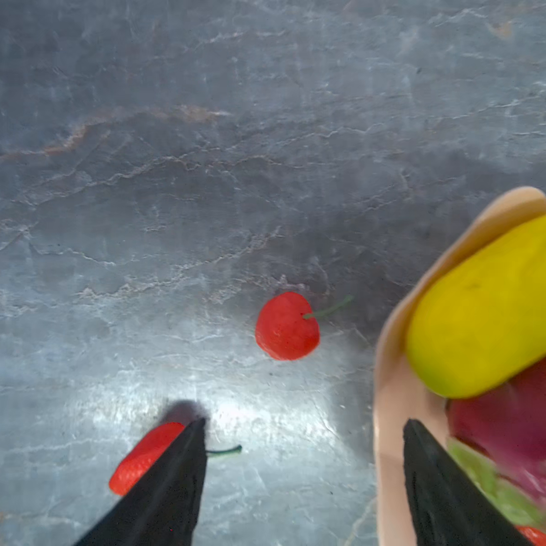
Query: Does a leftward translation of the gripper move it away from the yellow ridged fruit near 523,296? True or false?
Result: True
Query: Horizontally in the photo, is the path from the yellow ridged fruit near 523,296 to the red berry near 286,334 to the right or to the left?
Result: Left
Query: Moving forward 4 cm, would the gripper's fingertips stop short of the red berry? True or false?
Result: True
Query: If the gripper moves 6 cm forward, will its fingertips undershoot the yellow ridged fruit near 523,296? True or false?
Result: False
